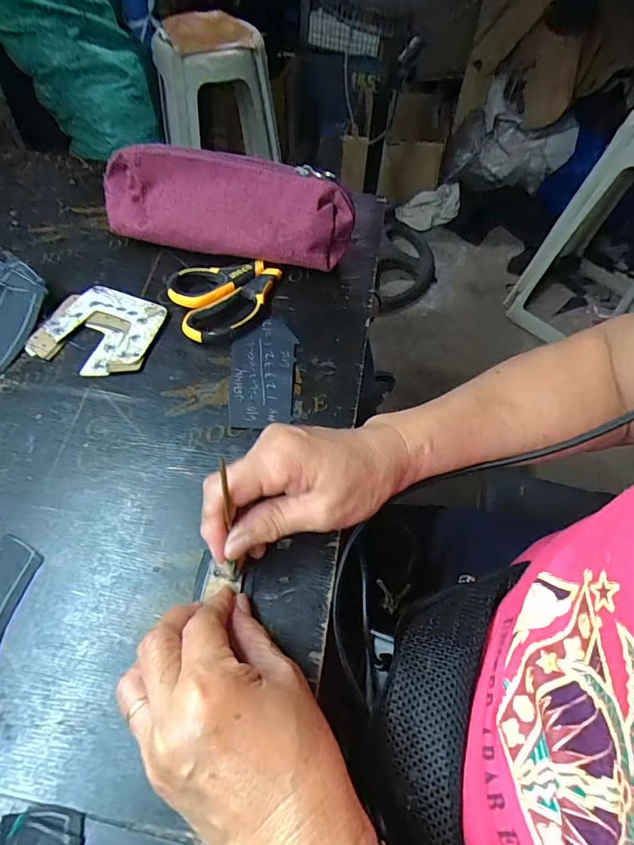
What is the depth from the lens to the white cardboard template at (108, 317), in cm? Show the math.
Edges: (39, 326), (141, 367)
Real span across the view ≈ 9.4 cm
Apparent span = √((141 - 39)² + (367 - 326)²) = 110 px
Focal length ≈ 460 px
Depth = focal length × real span / apparent span = 460 × 9.4 / 110 = 39.3 cm
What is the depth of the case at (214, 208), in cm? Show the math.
Edges: (104, 186), (354, 225)
Real span across the view ≈ 23.6 cm
Apparent span = √((354 - 104)² + (225 - 186)²) = 253 px
Depth = focal length × real span / apparent span = 460 × 23.6 / 253 = 42.9 cm
